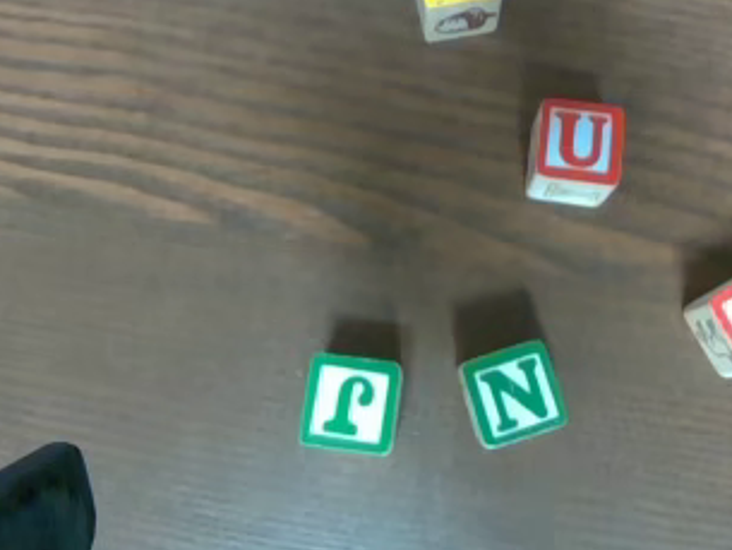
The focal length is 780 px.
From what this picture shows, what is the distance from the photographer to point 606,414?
0.28 meters

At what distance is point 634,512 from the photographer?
278mm

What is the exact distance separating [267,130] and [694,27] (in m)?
0.18

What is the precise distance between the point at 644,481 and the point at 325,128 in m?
0.18

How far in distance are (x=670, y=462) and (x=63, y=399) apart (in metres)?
0.22

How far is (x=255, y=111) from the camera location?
0.31 meters

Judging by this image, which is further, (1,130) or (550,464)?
(1,130)

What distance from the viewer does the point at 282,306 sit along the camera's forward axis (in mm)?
300

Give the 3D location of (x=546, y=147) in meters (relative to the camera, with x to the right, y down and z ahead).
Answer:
(0.064, -0.045, 0.270)

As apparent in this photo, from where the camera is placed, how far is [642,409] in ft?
0.93

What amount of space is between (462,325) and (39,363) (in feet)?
0.52

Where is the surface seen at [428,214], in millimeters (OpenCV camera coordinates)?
(25, -24, 301)

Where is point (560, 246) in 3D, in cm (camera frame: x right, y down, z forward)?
(7.5, -1.1, 29.5)

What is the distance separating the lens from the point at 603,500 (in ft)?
0.92

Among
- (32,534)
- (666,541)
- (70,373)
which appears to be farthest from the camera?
(70,373)

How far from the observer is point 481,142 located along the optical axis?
11.99 inches

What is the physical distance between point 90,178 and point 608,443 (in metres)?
0.22

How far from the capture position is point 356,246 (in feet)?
0.99

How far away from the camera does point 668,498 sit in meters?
0.28

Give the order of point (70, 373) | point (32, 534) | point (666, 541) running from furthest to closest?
point (70, 373)
point (666, 541)
point (32, 534)

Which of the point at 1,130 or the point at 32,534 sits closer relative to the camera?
the point at 32,534

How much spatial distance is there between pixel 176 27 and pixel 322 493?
193 millimetres

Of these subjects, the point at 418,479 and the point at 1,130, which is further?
the point at 1,130
